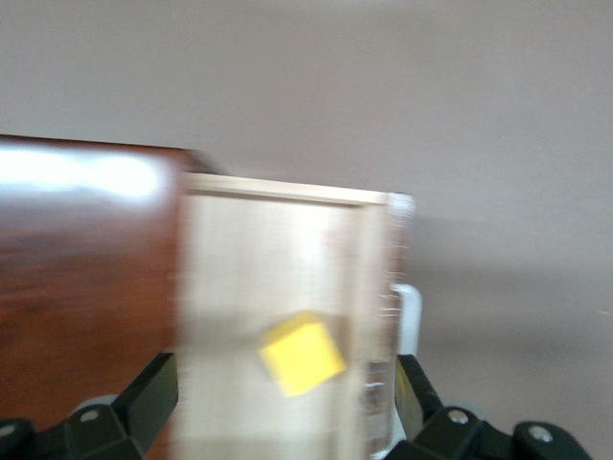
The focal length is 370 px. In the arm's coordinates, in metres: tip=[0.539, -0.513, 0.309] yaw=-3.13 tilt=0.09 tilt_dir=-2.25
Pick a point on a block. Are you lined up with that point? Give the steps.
Block: pixel (301, 353)
Where the gripper would land: (287, 296)
Offset right in the picture ≈ 0.012 m
Offset up in the picture ≈ -0.037 m
Picture right, in the arm's axes = (cos(yaw), sin(yaw)) = (cos(-3.13), sin(-3.13)) = (-1.000, -0.012)
Picture up, in the arm's axes = (-sin(yaw), cos(yaw)) = (0.012, -1.000)
Move = offset right × picture right + offset up × picture up = 0.012 × (-1.000, -0.012) + (-0.037) × (0.012, -1.000) = (-0.012, 0.037) m
Target = tip + move = (0.539, -0.513) + (-0.012, 0.037) = (0.527, -0.476) m
Length of the move = √((-0.012)² + 0.037²) = 0.039 m
Lined up (within 0.02 m)? 0.039 ≥ 0.02, so no
